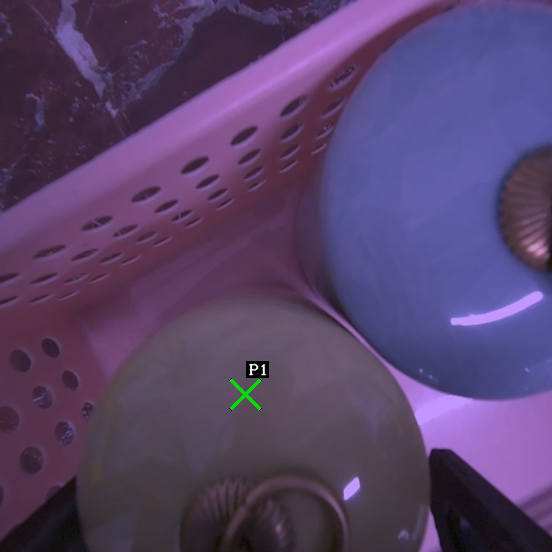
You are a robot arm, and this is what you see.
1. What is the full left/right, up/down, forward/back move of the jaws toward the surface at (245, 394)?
0.01 metres to the left, then 0.04 metres up, then 0.02 metres back
